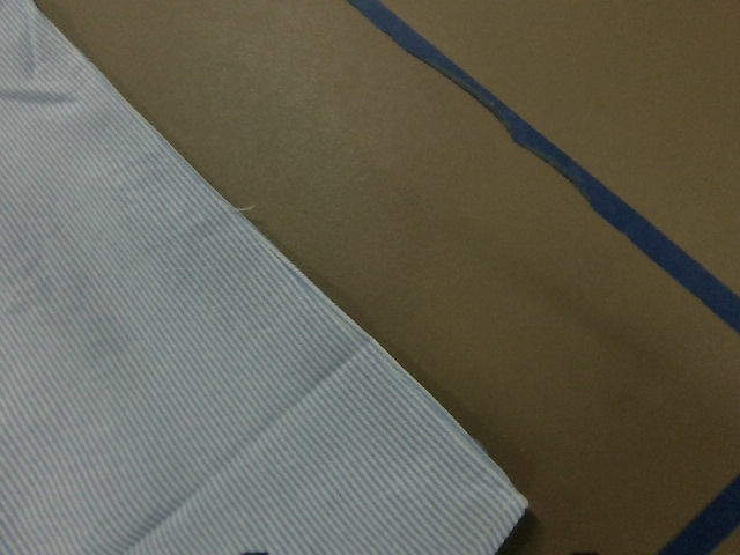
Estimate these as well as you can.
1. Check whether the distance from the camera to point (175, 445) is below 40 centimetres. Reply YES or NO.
YES
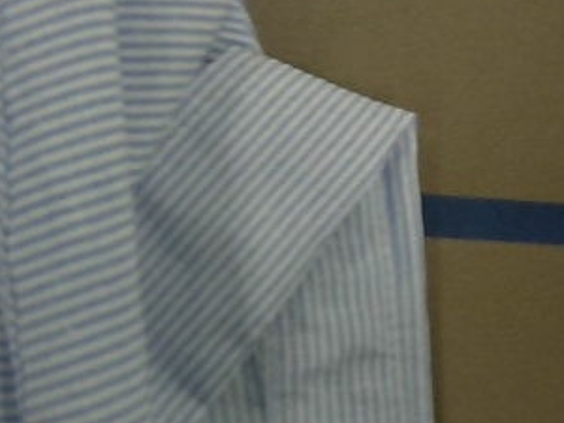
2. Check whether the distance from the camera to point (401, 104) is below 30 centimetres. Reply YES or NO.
YES
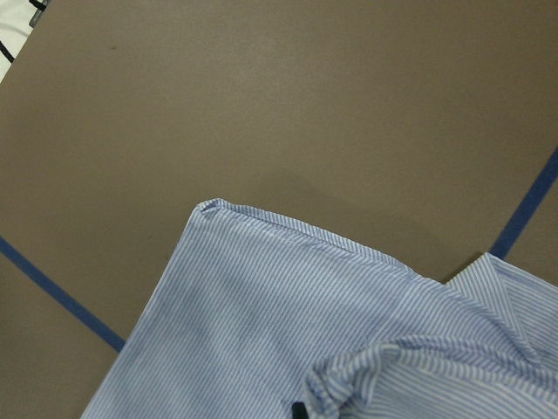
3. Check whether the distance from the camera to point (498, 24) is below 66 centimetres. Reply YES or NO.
YES
